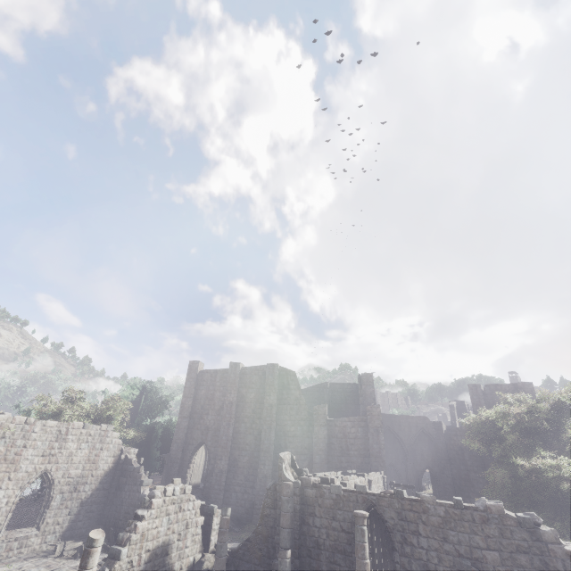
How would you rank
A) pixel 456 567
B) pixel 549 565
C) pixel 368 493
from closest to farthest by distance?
pixel 549 565 < pixel 456 567 < pixel 368 493

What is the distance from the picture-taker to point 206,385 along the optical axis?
31.4m

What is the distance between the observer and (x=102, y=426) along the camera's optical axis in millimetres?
21562

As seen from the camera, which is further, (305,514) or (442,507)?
(305,514)

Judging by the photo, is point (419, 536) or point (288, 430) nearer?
point (419, 536)

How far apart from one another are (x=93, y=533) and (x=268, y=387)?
20.8m

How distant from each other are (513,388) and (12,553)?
141 feet

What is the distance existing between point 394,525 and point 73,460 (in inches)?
814

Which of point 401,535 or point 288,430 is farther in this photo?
point 288,430

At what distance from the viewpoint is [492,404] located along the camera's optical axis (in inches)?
1243

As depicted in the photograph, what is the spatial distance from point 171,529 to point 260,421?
1417 cm

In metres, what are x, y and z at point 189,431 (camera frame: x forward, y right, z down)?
(29.41, -9.88, 15.02)

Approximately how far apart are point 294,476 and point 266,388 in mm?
13207

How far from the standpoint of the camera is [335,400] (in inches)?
1451

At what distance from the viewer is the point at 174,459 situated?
91.8ft

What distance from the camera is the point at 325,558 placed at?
45.5 ft

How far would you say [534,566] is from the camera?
1090 centimetres

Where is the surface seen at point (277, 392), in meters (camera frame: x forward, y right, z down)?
(29.58, -0.79, 11.05)

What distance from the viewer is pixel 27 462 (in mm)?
17500

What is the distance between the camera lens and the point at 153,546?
541 inches

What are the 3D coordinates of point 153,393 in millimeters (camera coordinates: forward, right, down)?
(39250, -18092, 14780)

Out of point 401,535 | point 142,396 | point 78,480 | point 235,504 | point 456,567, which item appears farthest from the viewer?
point 142,396

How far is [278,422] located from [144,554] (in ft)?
52.4
